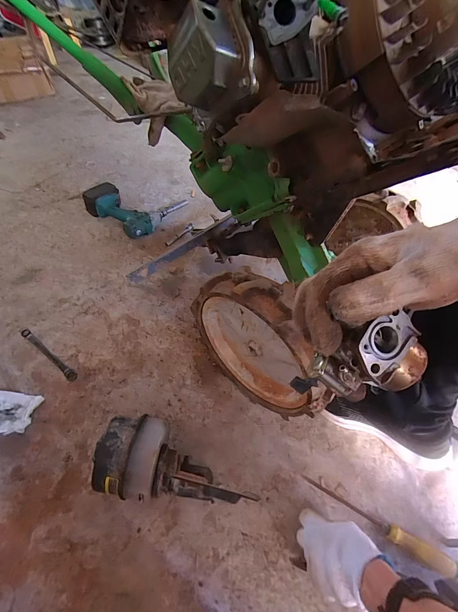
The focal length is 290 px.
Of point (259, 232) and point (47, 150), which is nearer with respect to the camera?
point (259, 232)

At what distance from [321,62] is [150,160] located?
1146mm

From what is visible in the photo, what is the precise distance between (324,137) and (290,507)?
60.6 cm

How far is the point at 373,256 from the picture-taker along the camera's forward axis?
0.21 meters

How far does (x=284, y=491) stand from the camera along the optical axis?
21.85 inches

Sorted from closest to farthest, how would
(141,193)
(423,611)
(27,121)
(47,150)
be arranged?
1. (423,611)
2. (141,193)
3. (47,150)
4. (27,121)

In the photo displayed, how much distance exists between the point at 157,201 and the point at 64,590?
3.502 feet

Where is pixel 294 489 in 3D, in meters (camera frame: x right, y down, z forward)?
(0.125, 0.347, 0.557)

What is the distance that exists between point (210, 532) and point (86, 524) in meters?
0.21

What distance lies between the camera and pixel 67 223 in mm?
988

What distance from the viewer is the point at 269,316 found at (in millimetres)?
435

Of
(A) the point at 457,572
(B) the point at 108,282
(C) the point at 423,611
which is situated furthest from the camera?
(B) the point at 108,282

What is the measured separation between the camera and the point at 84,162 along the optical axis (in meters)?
1.23

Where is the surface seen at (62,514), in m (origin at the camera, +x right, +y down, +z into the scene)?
(-0.289, 0.363, 0.520)

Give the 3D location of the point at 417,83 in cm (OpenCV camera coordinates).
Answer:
(19.6, -23.1, 29.7)

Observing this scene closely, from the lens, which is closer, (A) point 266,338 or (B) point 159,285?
(A) point 266,338

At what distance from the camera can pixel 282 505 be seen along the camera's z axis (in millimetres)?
542

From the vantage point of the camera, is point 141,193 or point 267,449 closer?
point 267,449

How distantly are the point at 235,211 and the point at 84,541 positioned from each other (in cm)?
67.4

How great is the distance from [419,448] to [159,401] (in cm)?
51.2

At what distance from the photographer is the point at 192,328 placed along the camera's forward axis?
767 millimetres

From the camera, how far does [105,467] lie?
469mm

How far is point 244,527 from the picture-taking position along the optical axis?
521 millimetres
